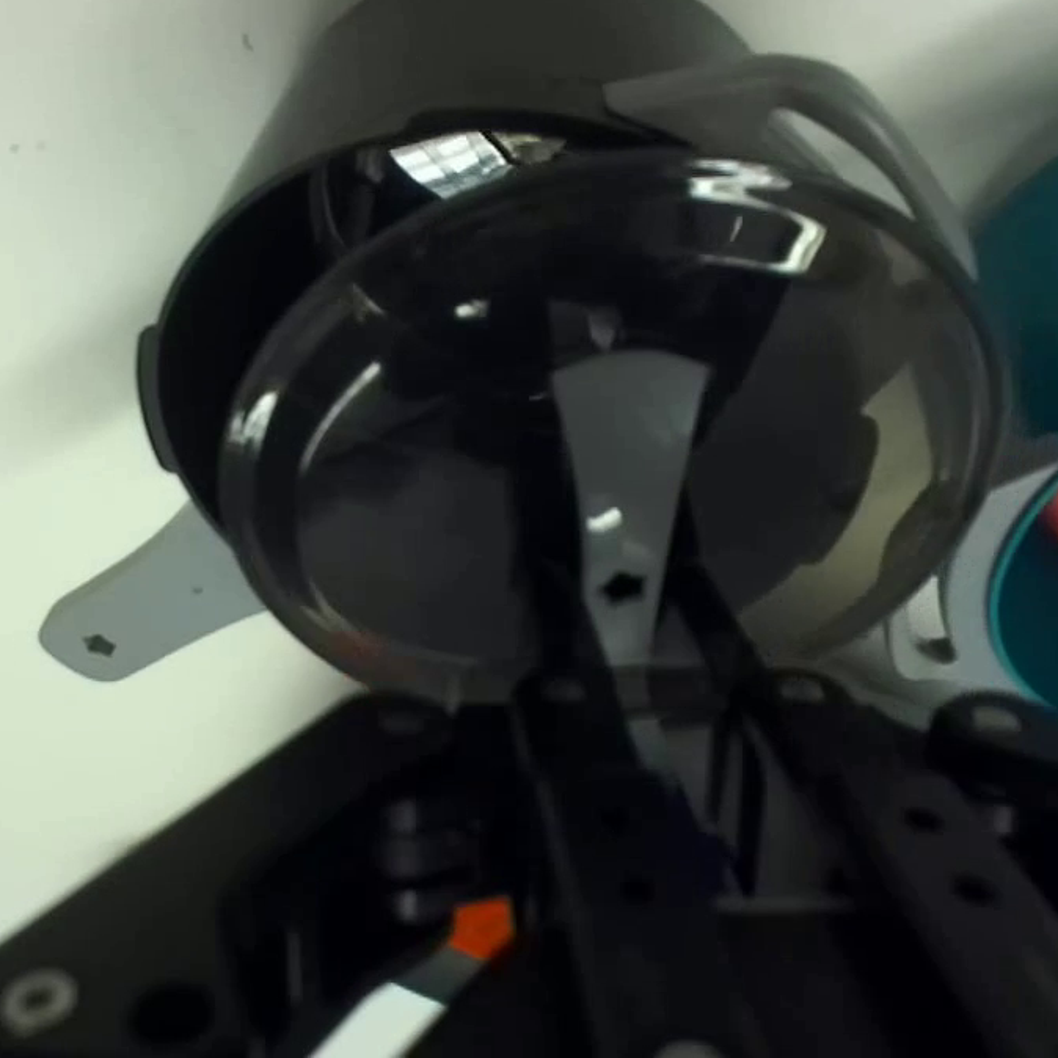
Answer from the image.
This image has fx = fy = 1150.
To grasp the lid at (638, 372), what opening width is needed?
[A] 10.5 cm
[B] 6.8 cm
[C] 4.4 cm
[B]
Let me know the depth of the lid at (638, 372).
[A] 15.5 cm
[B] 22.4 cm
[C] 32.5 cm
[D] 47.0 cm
[A]
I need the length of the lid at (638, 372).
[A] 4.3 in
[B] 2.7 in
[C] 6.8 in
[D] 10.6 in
[A]
